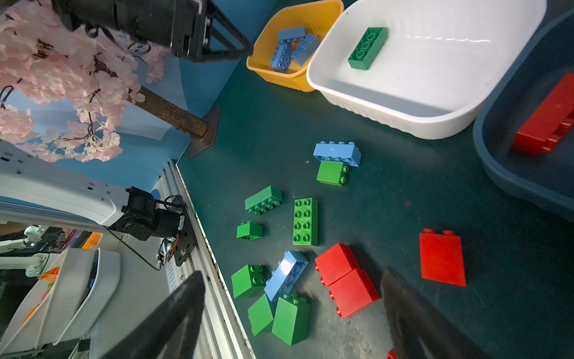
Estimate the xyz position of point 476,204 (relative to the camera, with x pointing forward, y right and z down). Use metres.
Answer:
(0.205, 0.193, 0.038)

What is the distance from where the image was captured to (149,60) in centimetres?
54.1

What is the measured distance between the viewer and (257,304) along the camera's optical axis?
0.28 m

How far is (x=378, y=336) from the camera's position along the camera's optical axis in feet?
0.70

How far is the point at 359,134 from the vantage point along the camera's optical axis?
316mm

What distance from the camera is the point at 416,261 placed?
218mm

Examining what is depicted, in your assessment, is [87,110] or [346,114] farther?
[87,110]

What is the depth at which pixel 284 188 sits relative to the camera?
36.8 cm

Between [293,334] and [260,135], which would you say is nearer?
[293,334]

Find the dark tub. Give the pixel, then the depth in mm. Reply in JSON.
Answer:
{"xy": [503, 177], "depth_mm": 154}

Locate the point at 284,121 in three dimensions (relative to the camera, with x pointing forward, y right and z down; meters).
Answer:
(0.436, -0.009, -0.087)

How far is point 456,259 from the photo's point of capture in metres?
0.18

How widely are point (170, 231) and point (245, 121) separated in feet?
1.03

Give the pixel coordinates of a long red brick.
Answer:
(546, 121)

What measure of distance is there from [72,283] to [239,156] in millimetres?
584

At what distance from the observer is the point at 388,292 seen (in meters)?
0.09

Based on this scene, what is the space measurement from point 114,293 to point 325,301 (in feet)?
2.37

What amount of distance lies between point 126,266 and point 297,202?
0.67 meters

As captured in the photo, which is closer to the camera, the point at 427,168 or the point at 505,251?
the point at 505,251
